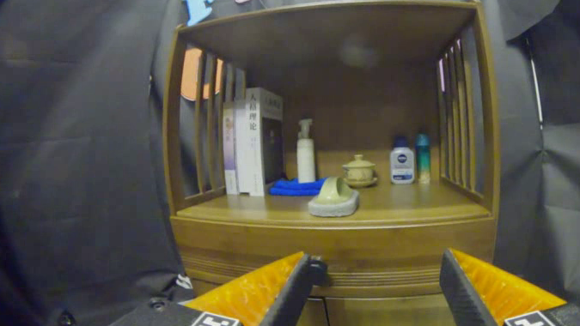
Prompt: Estimate the camera's range to the shut drawer at (x=336, y=250).
Response: About 39.5 centimetres.

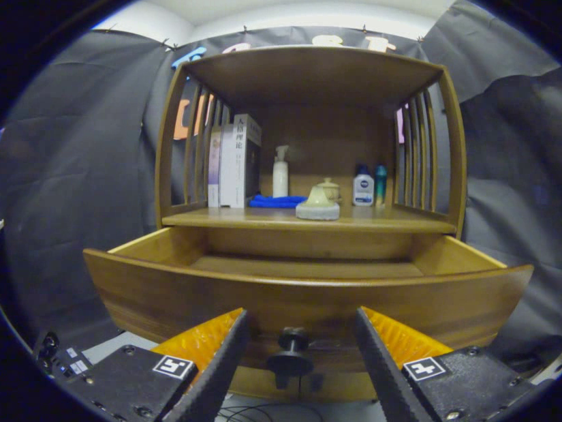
Prompt: Estimate the camera's range to the white pump bottle at (x=279, y=173).
Response: About 64.1 centimetres.

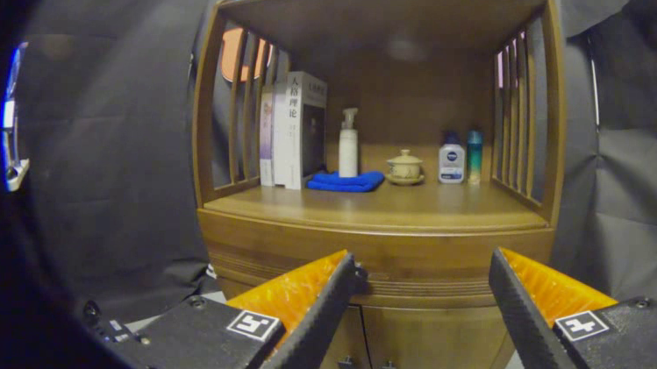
Prompt: Estimate the camera's range to the wooden cabinet at (x=418, y=341).
Response: About 38.8 centimetres.

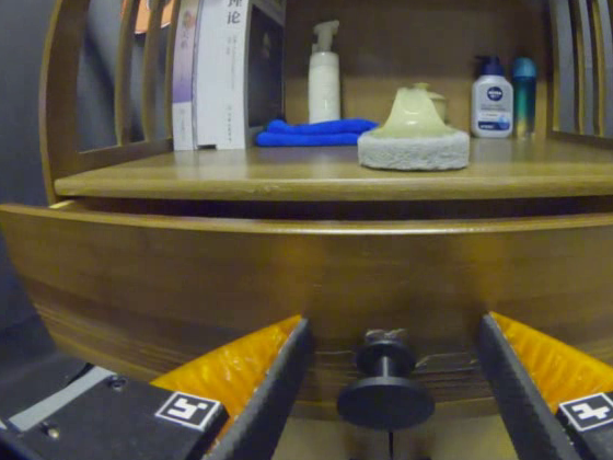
Prompt: Estimate the camera's range to the countertop at (x=304, y=176).
Response: About 20.6 centimetres.

